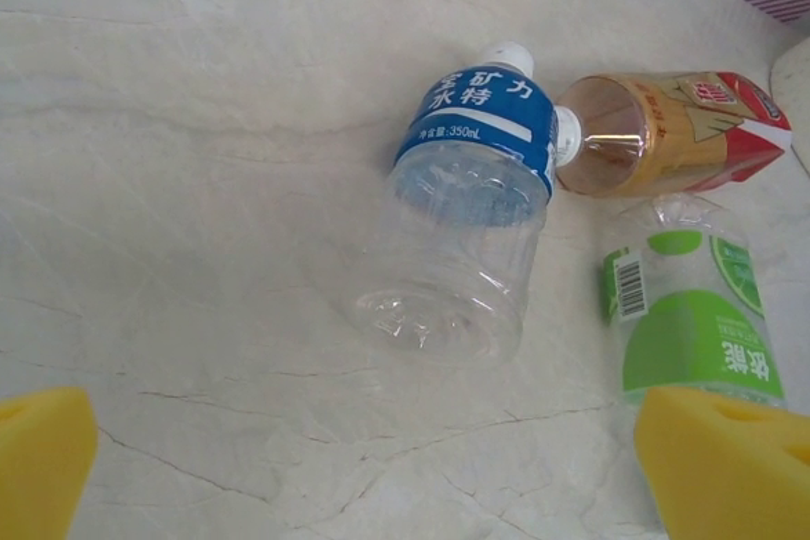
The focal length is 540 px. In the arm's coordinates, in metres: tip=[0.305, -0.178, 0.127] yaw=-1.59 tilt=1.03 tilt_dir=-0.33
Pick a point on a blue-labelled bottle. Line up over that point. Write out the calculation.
Blue-labelled bottle: pixel (440, 275)
Spot straight below the gripper: (213, 459)
Offset right in the picture ≈ 0.055 m
Offset up in the picture ≈ 0.054 m
Picture right, in the arm's axes = (cos(yaw), sin(yaw)) = (cos(-1.59), sin(-1.59)) = (-0.019, -1.000)
Picture up, in the arm's axes = (-sin(yaw), cos(yaw)) = (1.000, -0.019)
Move = offset right × picture right + offset up × picture up = 0.055 × (-0.019, -1.000) + 0.054 × (1.000, -0.019) = (0.053, -0.056) m
Target = tip + move = (0.305, -0.178) + (0.053, -0.056) = (0.358, -0.234) m
Distance to move = √(0.053² + (-0.056)²) = 0.077 m
Lined up to begin with (within 0.02 m)? 0.077 ≥ 0.02, so no
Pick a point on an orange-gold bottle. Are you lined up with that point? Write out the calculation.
Orange-gold bottle: pixel (639, 134)
Spot straight below the gripper: (213, 459)
Offset right in the picture ≈ 0.173 m
Offset up in the picture ≈ 0.144 m
Picture right, in the arm's axes = (cos(yaw), sin(yaw)) = (cos(-1.59), sin(-1.59)) = (-0.019, -1.000)
Picture up, in the arm's axes = (-sin(yaw), cos(yaw)) = (1.000, -0.019)
Move = offset right × picture right + offset up × picture up = 0.173 × (-0.019, -1.000) + 0.144 × (1.000, -0.019) = (0.141, -0.176) m
Target = tip + move = (0.305, -0.178) + (0.141, -0.176) = (0.446, -0.354) m
Distance to move = √(0.141² + (-0.176)²) = 0.226 m
Lined up (within 0.02 m)? 0.226 ≥ 0.02, so no
